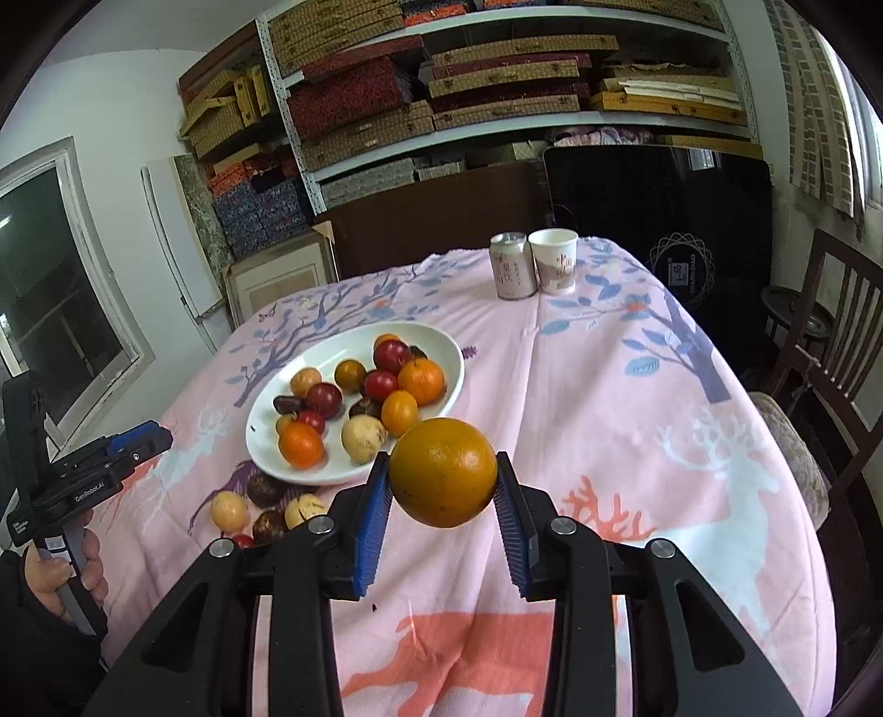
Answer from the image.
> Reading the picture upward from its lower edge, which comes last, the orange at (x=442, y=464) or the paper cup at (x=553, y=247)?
the paper cup
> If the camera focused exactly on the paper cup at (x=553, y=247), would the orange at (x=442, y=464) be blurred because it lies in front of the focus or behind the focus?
in front of the focus
